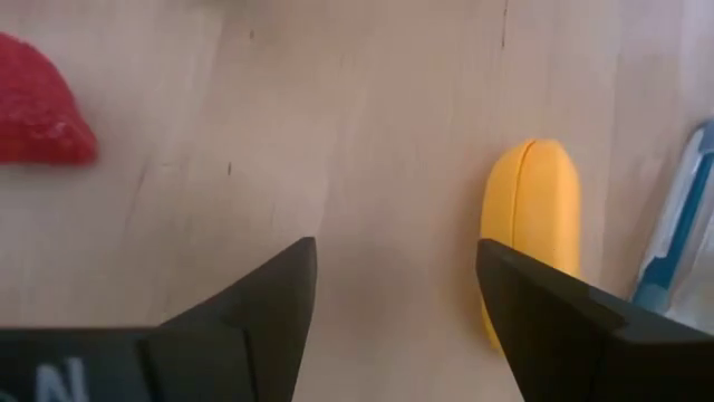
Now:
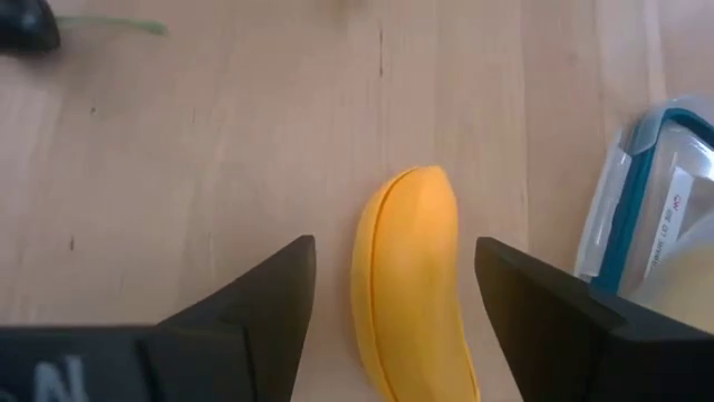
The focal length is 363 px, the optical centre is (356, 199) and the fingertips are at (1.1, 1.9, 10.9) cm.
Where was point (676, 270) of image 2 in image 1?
out of view
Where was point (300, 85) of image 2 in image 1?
[434, 46]
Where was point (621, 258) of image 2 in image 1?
[682, 244]
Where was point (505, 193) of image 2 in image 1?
[593, 176]
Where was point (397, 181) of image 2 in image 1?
[527, 150]
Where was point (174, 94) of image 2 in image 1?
[324, 36]
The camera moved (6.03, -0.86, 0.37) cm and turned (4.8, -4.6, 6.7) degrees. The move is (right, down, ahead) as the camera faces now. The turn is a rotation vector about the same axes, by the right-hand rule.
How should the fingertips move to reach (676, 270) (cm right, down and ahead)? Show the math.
Match in image 1: out of view, so can't triangulate
Estimated depth ~ 13.8 cm
Right of the camera = (x - centre x) * depth / focal length = (676 - 356) * 13.8 / 363 = 12.2 cm
Down from the camera = (y - centre y) * depth / focal length = (270 - 199) * 13.8 / 363 = 2.7 cm
Offset = (right, down, depth) - fingertips = (12.2, 2.7, 13.8) - (1.1, 1.9, 10.9) = (11.1, 0.8, 2.9) cm
Would closing now pinch that exact spot? no
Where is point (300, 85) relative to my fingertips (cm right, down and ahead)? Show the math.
Match in image 1: (434, 46)
Lens distortion: small
Corrected for the turn = (434, 46) rotated by (-4.8, 4.6, -6.7) degrees = (445, 69)
Disparity in x = 445 - 300 = 145 px
Pixels from centre = 445 - 356 = 89 px
Depth = (focal length * move right - pixels from centre * move ahead) / disparity = (363 * 6.03 - 89 * 0.37) / 145 = (2188.89 - 32.93) / 145 = 2155.96 / 145 = 14.9 cm
Right of the camera = (x - centre x) * depth / focal length = (300 - 356) * 14.9 / 363 = -2.3 cm
Down from the camera = (y - centre y) * depth / focal length = (85 - 199) * 14.9 / 363 = -4.7 cm
Offset = (right, down, depth) - fingertips = (-2.3, -4.7, 14.9) - (1.1, 1.9, 10.9) = (-3.4, -6.6, 4.0) cm
Would closing now pinch that exact spot? no
